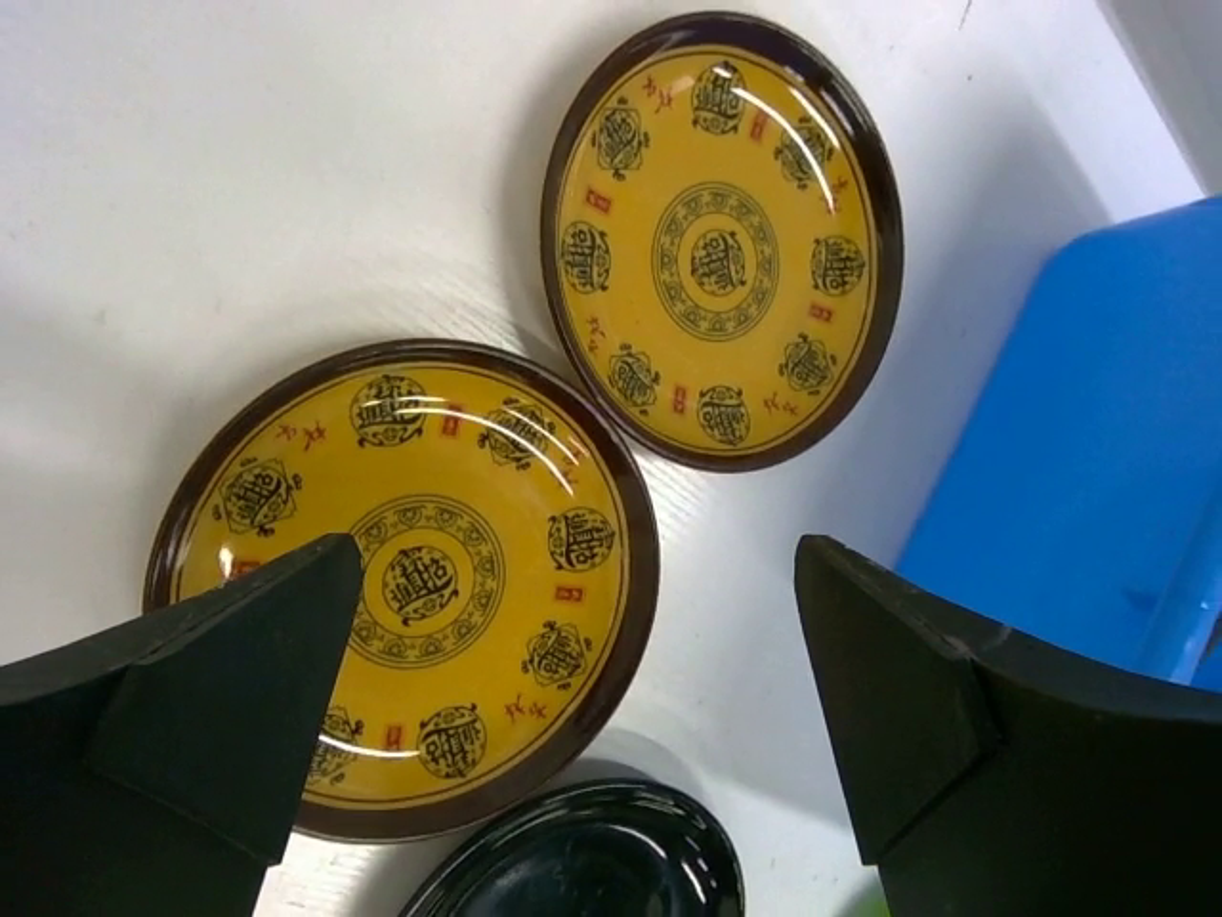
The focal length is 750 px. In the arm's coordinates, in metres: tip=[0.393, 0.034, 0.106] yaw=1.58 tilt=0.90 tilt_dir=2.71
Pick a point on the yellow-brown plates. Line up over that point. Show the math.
Yellow-brown plates: at (411, 585)
Where the gripper would land: (455, 496)
Error right in the image: about -0.014 m
Error up in the image: about -0.027 m
Image right, in the arm's axes = (cos(yaw), sin(yaw)) = (cos(1.58), sin(1.58)) = (-0.009, 1.000)
Image up, in the arm's axes = (-sin(yaw), cos(yaw)) = (-1.000, -0.009)
Move = error right * image right + error up * image up = -0.014 * (-0.009, 1.000) + (-0.027) * (-1.000, -0.009) = (0.027, -0.014) m
New position = tip + move = (0.393, 0.034) + (0.027, -0.014) = (0.420, 0.020) m
Distance to move = sqrt(0.027^2 + (-0.014)^2) = 0.030 m
Already lined up (within 0.02 m)? 0.030 >= 0.02, so no
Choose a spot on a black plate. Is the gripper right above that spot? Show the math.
Black plate: at (573, 860)
Where the gripper would land: (455, 496)
Error right in the image: about 0.040 m
Error up in the image: about -0.135 m
Image right, in the arm's axes = (cos(yaw), sin(yaw)) = (cos(1.58), sin(1.58)) = (-0.009, 1.000)
Image up, in the arm's axes = (-sin(yaw), cos(yaw)) = (-1.000, -0.009)
Move = error right * image right + error up * image up = 0.040 * (-0.009, 1.000) + (-0.135) * (-1.000, -0.009) = (0.135, 0.041) m
New position = tip + move = (0.393, 0.034) + (0.135, 0.041) = (0.528, 0.075) m
Distance to move = sqrt(0.135^2 + 0.041^2) = 0.141 m
Lined up (within 0.02 m)? 0.141 >= 0.02, so no
